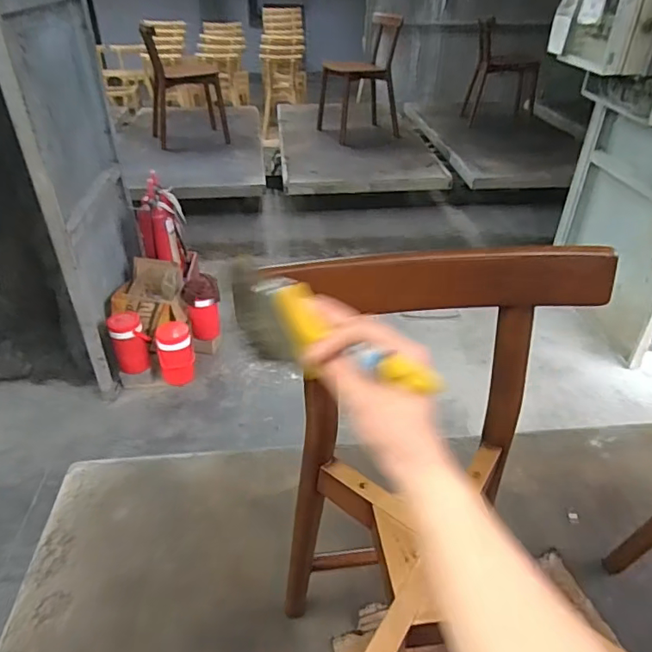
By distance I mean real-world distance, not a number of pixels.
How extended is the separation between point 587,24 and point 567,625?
2.399 metres

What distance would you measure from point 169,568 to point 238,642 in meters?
0.240

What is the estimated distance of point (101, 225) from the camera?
213.9cm

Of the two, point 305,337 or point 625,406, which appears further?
point 625,406

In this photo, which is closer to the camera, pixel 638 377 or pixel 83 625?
pixel 83 625

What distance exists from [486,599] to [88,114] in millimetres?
2276

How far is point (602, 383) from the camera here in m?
2.188

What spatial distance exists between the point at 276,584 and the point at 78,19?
6.856ft

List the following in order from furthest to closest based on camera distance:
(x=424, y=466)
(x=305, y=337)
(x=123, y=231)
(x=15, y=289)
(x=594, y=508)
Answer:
(x=123, y=231) → (x=15, y=289) → (x=594, y=508) → (x=305, y=337) → (x=424, y=466)

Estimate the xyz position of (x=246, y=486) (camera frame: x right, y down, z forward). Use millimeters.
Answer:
(-200, 404, 1287)

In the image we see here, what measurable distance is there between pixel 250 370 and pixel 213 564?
118.8 cm

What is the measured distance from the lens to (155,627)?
1036 mm

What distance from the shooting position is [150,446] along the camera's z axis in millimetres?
1979

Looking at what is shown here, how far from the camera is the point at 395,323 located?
2.585 m

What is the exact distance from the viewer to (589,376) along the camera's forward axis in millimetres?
2215

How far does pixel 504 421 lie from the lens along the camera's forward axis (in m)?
0.658

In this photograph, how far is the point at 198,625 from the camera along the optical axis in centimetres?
103.4

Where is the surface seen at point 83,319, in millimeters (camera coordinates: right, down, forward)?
(-914, -25, 1932)

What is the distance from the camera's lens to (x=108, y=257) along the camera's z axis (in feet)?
7.502

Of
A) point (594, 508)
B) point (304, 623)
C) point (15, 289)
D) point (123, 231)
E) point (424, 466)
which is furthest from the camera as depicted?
point (123, 231)

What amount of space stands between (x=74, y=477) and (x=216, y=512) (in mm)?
421

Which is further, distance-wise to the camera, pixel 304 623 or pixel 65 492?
pixel 65 492

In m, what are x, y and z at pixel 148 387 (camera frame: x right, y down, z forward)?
(-0.768, 0.265, 2.217)
